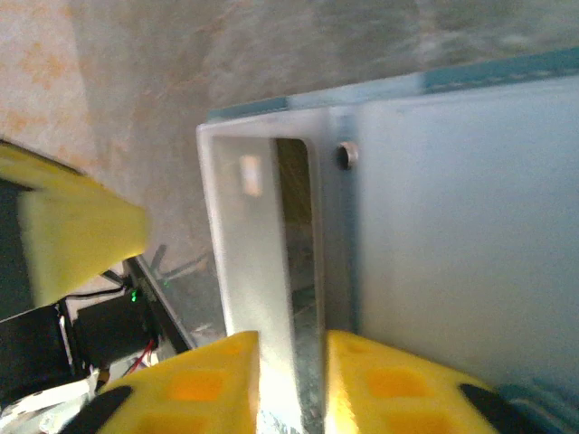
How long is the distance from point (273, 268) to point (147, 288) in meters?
0.296

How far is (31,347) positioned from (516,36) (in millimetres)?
361

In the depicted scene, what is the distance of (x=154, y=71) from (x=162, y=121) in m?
0.027

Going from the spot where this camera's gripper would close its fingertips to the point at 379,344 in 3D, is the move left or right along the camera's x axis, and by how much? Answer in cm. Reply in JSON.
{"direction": "right", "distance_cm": 1.9}

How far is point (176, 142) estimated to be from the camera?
0.191 metres

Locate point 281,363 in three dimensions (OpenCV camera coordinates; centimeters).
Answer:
(-0.3, 4.4, 10.5)

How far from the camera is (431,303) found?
0.215 ft

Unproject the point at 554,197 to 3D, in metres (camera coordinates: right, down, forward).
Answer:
(0.035, -0.002, 0.046)

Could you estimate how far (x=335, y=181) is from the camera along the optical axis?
0.077 m

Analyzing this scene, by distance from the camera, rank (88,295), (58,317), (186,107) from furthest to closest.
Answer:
(88,295) > (58,317) > (186,107)

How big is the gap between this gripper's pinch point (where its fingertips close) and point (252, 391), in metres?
0.016

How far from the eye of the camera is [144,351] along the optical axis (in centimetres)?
34.5

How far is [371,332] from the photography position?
81mm

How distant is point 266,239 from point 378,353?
0.135ft

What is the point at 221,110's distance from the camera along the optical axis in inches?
5.46

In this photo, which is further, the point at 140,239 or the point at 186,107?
the point at 186,107

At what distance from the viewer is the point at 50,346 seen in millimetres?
289

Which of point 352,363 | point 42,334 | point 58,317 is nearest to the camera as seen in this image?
point 352,363

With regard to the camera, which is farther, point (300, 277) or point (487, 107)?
point (300, 277)

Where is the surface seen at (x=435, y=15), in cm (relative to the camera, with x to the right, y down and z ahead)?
(2.5, -3.5, 6.2)

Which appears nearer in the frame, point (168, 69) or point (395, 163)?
point (395, 163)

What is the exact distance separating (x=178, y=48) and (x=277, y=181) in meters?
0.111

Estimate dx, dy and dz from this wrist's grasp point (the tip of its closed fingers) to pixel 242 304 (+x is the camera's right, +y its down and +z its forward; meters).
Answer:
(-0.017, -0.005, 0.027)

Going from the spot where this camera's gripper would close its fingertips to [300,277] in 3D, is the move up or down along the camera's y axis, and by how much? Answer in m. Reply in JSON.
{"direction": "up", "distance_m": 0.019}

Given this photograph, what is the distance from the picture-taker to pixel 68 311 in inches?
12.82

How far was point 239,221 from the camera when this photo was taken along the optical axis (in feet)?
0.356

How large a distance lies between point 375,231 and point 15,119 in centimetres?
59.3
